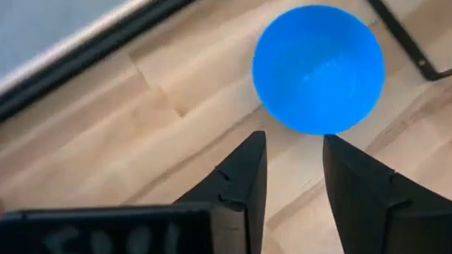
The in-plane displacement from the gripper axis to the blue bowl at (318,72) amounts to 1.5 inches to the right and 1.2 inches down.
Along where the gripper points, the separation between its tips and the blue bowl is 8.1 inches.
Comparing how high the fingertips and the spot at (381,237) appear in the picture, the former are higher.
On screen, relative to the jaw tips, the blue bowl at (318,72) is higher.
